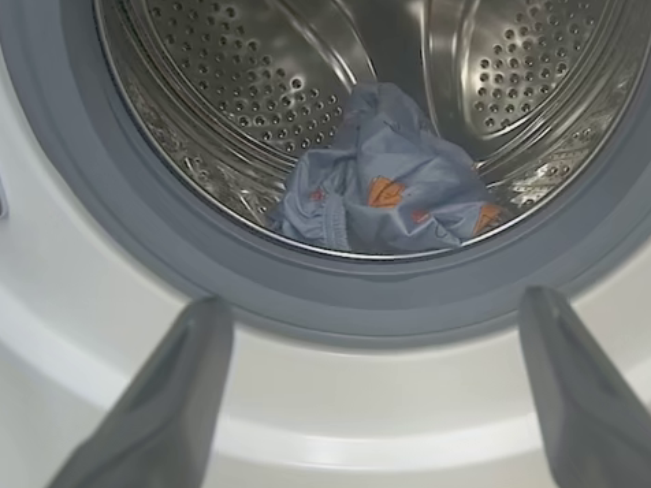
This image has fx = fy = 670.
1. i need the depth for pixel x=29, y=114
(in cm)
32.1 cm
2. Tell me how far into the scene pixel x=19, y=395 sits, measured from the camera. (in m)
0.386 m
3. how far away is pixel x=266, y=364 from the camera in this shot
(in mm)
395 mm
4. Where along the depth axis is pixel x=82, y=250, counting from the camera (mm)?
360 mm
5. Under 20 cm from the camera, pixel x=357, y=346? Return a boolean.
False
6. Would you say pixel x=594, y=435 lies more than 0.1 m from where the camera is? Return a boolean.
False
